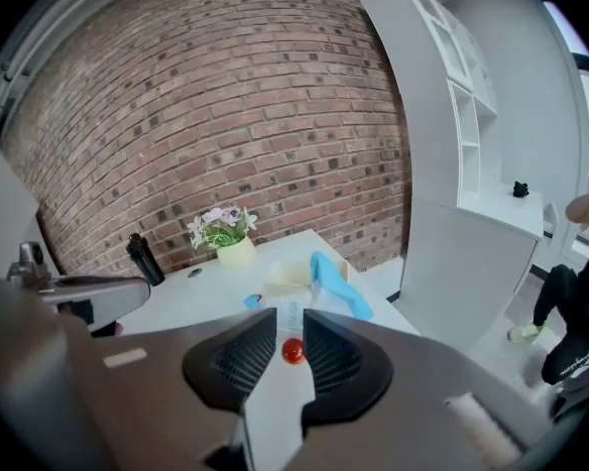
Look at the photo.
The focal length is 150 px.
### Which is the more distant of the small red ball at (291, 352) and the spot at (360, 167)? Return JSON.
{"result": "spot at (360, 167)"}

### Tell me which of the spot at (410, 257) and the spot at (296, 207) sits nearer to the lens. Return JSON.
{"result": "spot at (296, 207)"}

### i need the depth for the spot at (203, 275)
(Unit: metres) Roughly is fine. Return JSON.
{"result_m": 0.45}

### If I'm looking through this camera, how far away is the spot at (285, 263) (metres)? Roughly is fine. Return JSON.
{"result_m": 0.24}

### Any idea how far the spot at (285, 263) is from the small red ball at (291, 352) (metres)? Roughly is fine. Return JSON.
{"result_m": 0.13}

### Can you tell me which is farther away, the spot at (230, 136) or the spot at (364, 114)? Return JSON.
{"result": "spot at (364, 114)"}

